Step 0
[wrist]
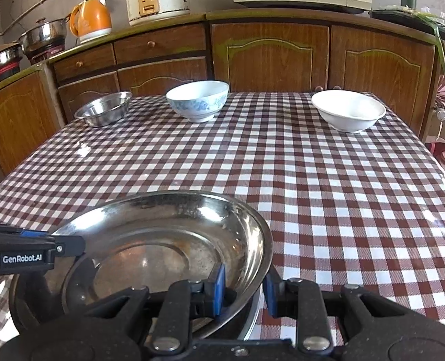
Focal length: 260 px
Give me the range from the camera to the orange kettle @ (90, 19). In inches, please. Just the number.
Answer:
34.9
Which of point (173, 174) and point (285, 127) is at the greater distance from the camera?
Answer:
point (285, 127)
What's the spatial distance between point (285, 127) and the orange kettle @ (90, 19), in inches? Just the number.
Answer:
41.7
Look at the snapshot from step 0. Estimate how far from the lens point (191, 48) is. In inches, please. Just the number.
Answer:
31.5
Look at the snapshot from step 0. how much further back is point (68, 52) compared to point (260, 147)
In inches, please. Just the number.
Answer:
17.6
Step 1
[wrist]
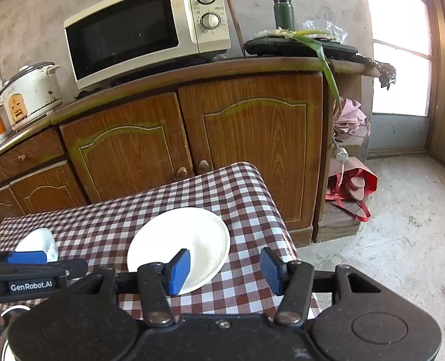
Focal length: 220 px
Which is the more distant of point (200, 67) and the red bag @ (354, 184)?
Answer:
red bag @ (354, 184)
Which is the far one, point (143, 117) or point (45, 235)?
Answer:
point (143, 117)
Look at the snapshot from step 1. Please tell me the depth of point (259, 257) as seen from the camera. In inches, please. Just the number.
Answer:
12.2
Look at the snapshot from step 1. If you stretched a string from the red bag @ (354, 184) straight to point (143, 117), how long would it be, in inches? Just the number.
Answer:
33.0
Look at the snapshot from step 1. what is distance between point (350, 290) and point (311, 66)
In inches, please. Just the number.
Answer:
21.6
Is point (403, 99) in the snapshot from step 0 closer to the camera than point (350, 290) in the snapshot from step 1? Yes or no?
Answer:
No
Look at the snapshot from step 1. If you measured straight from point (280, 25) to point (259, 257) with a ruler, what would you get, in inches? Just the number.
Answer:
28.8
